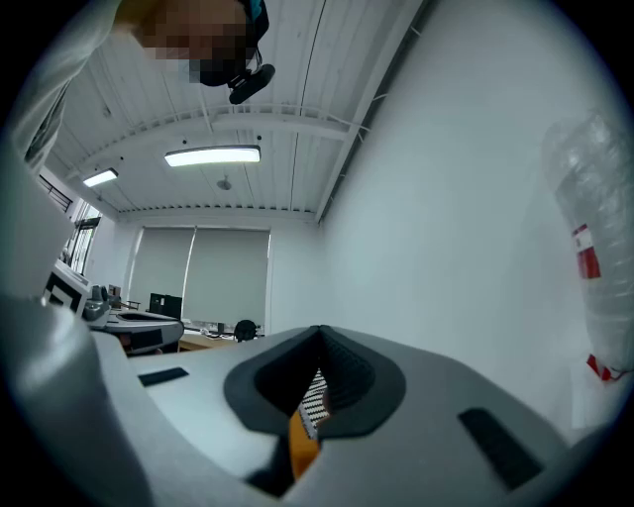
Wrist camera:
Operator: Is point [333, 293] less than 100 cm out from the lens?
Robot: no
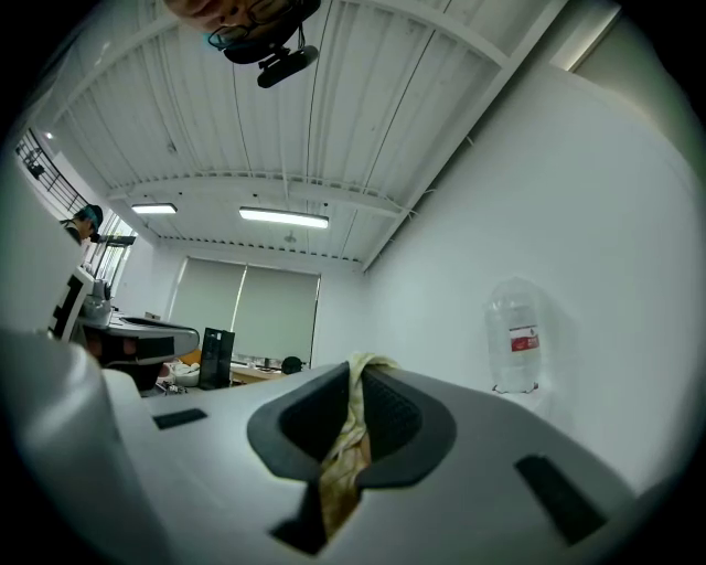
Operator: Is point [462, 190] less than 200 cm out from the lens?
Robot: yes
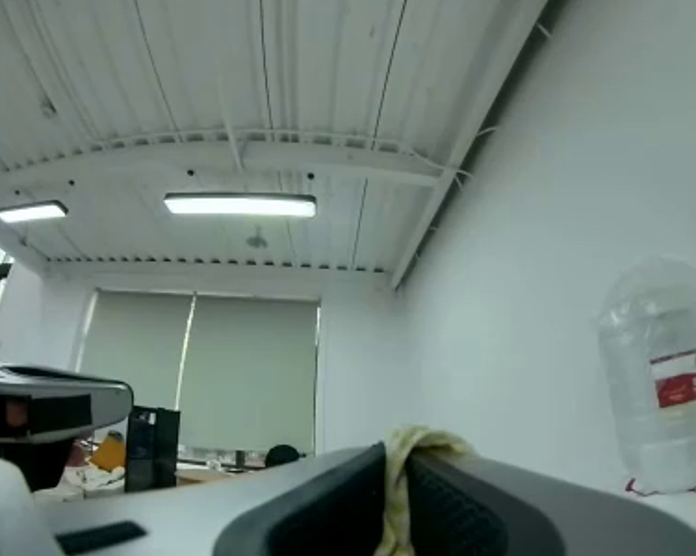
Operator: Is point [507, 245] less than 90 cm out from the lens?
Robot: no
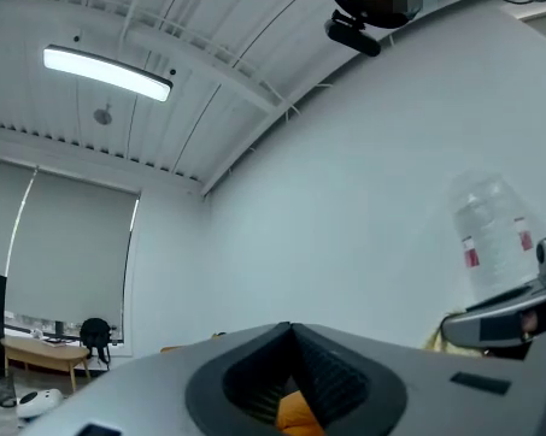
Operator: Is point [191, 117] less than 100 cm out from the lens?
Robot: no
